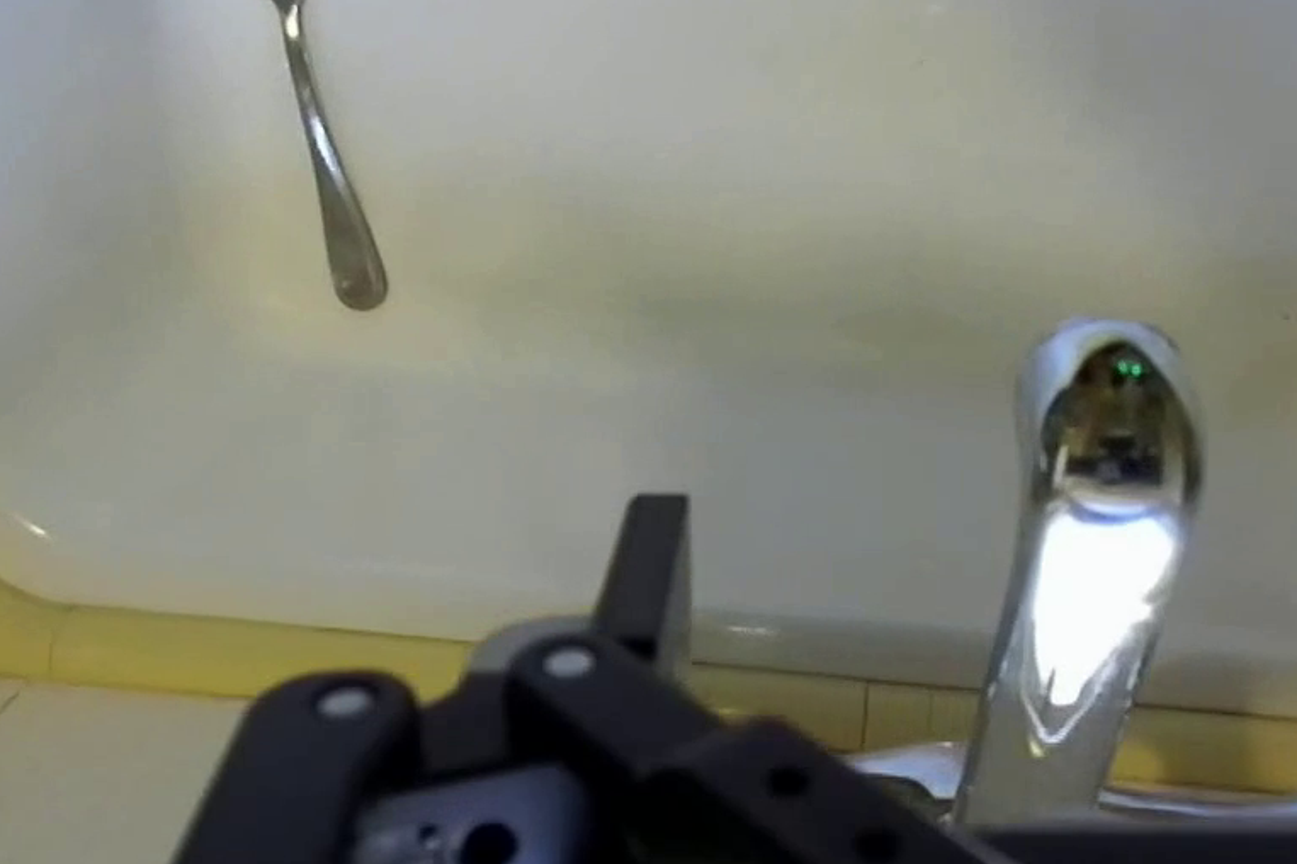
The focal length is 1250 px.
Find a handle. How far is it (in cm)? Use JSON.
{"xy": [354, 254], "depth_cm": 57.6}
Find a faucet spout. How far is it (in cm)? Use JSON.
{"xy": [1109, 432], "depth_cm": 19.7}
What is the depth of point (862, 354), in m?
0.589
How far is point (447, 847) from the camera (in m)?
0.113
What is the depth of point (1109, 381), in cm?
19.8
